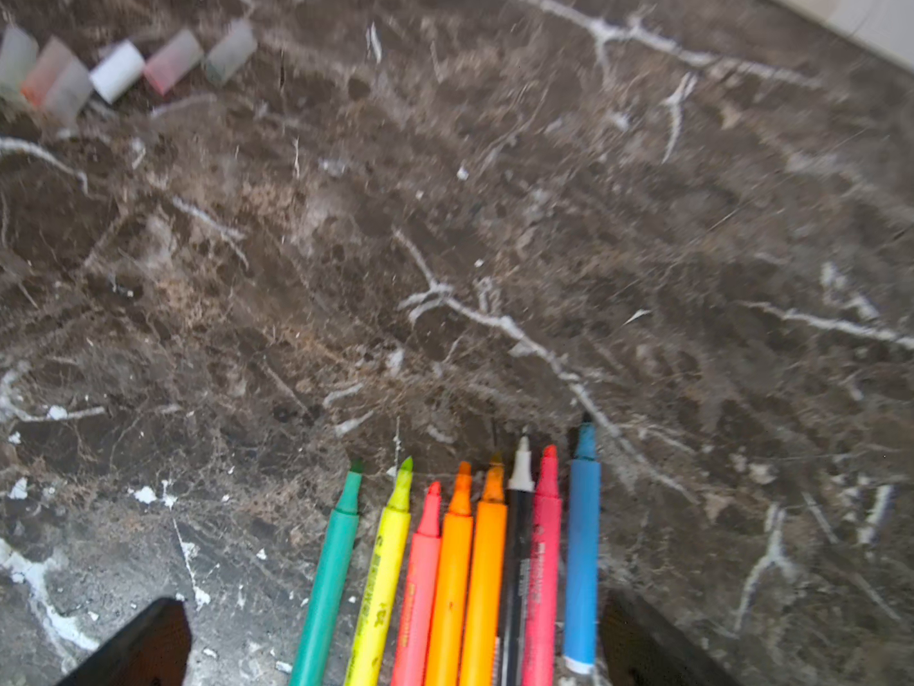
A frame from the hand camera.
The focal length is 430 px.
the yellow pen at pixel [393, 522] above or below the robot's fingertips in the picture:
above
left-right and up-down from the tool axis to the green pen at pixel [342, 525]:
0.028 m left, 0.076 m down
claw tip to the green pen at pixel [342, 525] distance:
0.130 m
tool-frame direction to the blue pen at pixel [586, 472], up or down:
down
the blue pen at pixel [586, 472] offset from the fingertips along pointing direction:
0.125 m
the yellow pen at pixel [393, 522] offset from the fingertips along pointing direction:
0.106 m
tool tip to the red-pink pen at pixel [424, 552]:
0.132 m
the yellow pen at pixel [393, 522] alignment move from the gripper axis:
0.001 m left, 0.077 m down
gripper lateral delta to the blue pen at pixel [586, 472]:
0.103 m right
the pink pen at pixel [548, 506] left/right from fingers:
0.080 m right
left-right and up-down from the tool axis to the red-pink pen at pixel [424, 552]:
0.014 m right, 0.088 m down
